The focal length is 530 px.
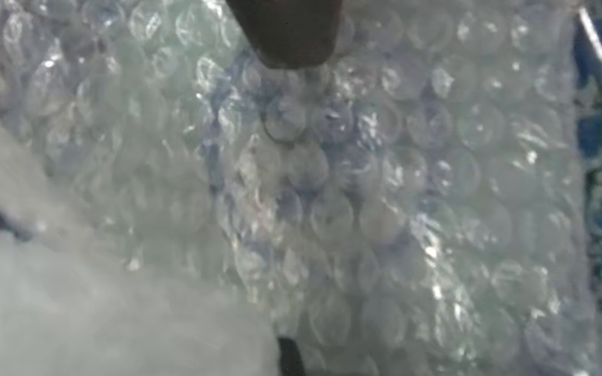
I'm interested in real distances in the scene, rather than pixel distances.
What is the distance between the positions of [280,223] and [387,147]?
1.15 inches

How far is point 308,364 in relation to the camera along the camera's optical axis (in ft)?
0.409

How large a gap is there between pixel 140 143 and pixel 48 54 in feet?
0.099

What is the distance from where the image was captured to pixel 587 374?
12.5 cm

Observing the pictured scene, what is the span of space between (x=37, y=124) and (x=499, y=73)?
0.108 m

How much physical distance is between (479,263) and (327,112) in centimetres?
4.5

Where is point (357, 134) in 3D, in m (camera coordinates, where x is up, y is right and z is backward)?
(0.012, 0.013, -0.122)

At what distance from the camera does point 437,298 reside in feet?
0.407

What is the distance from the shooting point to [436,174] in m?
0.123

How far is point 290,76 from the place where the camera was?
121 millimetres

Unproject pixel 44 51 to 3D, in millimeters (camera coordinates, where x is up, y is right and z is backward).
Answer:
(31, -62, -118)

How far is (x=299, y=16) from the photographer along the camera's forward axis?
0.332ft

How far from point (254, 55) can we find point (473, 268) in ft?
0.216

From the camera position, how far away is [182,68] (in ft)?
0.399

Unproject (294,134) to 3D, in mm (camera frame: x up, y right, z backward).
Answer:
(12, -2, -122)

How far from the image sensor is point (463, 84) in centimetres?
12.1

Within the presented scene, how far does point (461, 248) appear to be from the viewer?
0.405ft
